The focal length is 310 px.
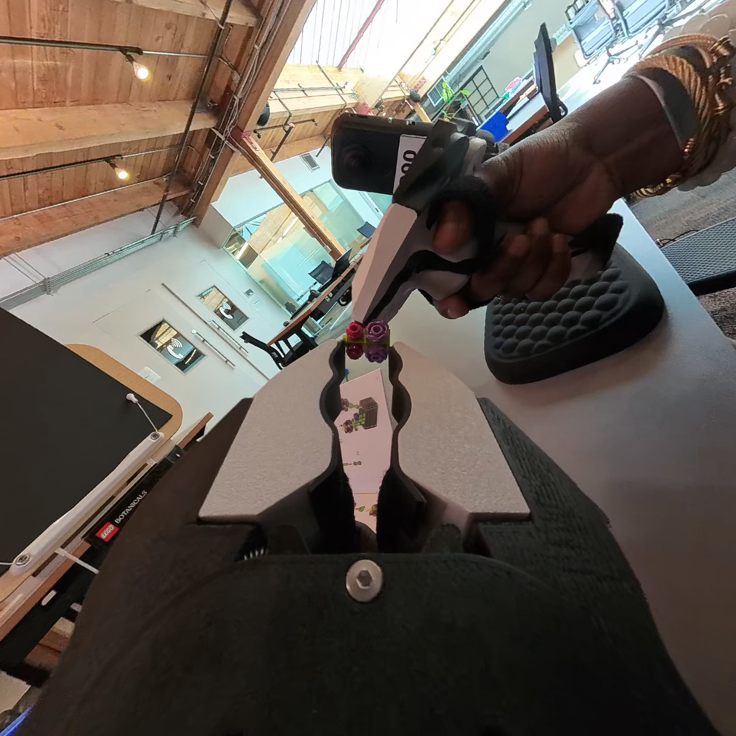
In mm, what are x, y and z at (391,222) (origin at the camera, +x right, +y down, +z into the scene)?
(11, -67, 142)

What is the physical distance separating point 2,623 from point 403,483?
1.78 meters

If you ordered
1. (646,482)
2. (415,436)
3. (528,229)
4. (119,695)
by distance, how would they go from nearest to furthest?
(119,695) → (415,436) → (646,482) → (528,229)

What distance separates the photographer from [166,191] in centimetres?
428.3

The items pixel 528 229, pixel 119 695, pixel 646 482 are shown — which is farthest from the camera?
pixel 528 229

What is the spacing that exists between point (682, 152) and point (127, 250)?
221.80 inches

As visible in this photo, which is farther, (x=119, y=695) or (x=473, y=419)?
(x=473, y=419)

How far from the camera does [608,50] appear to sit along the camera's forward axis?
13.641 feet

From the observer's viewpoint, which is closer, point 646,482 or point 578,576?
point 578,576

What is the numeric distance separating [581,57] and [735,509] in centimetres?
693.0

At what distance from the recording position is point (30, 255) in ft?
11.87

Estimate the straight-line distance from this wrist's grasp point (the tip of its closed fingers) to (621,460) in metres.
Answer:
0.14

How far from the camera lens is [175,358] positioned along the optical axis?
4511mm

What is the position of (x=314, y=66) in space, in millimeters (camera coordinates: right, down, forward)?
(-865, -4874, 4992)

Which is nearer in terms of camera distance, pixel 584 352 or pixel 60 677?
pixel 60 677

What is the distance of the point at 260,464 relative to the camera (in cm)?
7.3

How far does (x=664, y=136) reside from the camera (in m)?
0.15

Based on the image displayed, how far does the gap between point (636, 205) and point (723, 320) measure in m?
1.08

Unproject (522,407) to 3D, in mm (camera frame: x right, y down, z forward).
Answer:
(115, 29, 230)

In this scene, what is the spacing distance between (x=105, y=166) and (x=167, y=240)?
4.168 ft

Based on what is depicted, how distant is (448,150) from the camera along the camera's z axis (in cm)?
15.0

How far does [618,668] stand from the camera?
4.1 cm

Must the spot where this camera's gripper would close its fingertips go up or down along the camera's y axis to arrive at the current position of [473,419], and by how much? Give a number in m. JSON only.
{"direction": "down", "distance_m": 0.024}

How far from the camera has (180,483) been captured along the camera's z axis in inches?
2.71

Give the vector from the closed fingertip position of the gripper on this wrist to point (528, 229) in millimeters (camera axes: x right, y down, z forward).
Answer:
(86, -64, 22)

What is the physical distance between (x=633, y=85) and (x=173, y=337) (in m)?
5.36

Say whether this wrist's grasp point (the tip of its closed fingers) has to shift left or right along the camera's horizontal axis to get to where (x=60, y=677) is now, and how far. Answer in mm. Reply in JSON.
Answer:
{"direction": "left", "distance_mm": 42}
